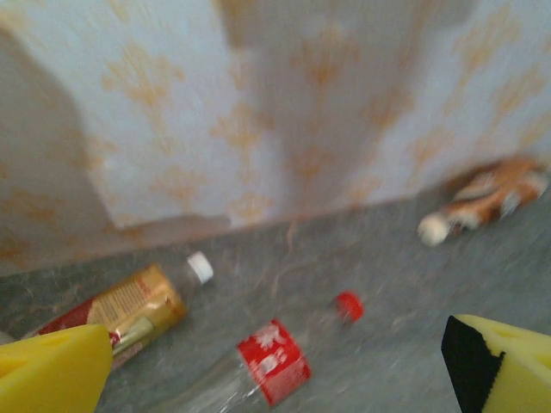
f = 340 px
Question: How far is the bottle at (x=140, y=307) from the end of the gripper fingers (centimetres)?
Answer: The fingertips are 26.2 cm from the bottle at (x=140, y=307).

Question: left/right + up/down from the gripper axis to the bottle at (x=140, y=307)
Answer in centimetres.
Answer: Aligning the claw with the bottle at (x=140, y=307) in the gripper's own frame takes 12.7 cm to the left and 15.1 cm down.

